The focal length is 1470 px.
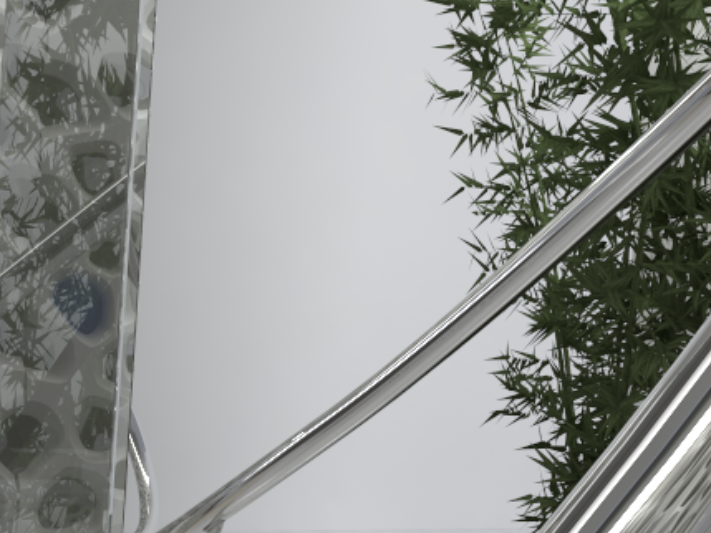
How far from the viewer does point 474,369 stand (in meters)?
9.43

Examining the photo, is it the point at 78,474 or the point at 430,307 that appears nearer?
the point at 78,474

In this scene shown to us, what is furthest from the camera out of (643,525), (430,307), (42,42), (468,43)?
(430,307)

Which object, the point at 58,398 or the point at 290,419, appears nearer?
the point at 58,398

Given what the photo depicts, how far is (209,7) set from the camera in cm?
871

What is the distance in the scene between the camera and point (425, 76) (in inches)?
365

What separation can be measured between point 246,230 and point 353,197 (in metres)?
0.73

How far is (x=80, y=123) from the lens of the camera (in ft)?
4.67

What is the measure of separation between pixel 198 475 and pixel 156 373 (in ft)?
2.19

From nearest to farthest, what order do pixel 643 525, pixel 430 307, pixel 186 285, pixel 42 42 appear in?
pixel 643 525, pixel 42 42, pixel 186 285, pixel 430 307

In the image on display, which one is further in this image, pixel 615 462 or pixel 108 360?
pixel 108 360

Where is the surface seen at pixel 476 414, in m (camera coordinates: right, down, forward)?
(0.78, 0.95, 9.44)

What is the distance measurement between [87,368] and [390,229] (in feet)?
25.5

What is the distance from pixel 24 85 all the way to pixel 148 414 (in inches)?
288

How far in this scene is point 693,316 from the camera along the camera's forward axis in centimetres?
408

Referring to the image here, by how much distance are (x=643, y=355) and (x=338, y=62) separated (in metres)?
5.59

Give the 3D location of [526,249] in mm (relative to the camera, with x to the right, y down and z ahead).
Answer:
(272, -28, 2347)

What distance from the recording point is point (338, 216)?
905 centimetres

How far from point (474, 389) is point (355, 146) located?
5.75 ft

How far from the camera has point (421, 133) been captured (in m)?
9.26

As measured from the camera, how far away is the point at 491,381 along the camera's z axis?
9.49 meters

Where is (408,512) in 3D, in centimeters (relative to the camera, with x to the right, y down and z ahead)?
(33, 155, 926)

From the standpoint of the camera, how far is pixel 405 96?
9222mm
